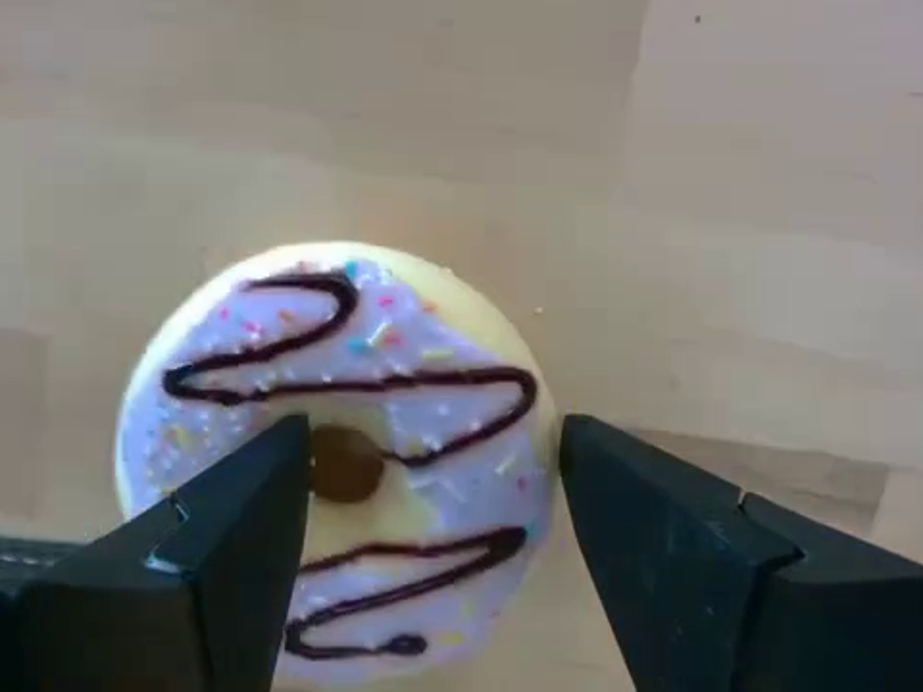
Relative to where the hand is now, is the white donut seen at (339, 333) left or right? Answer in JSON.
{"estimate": "left"}
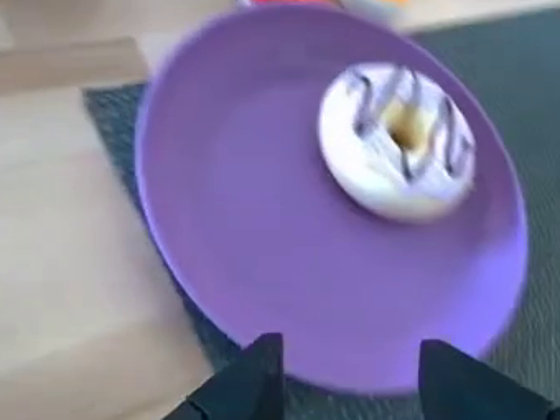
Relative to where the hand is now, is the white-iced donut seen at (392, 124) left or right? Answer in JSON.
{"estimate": "right"}
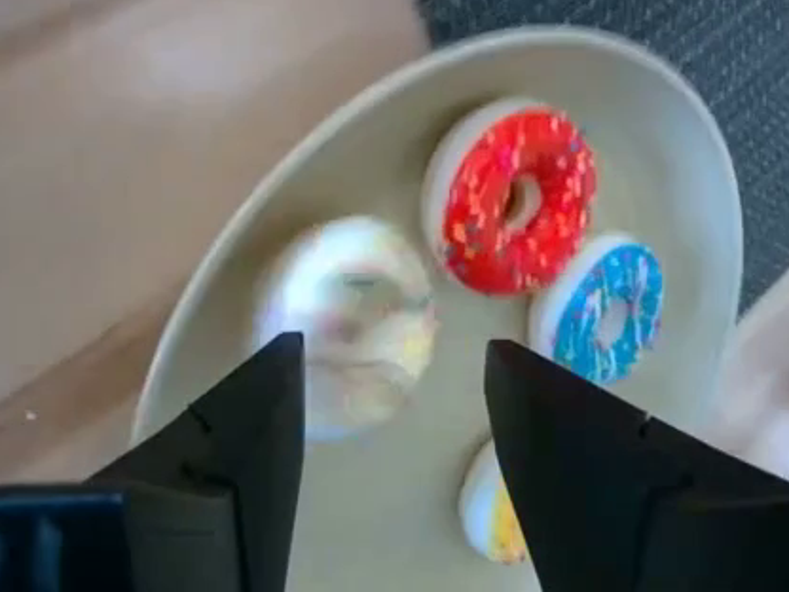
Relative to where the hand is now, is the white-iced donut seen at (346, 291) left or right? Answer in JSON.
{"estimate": "left"}
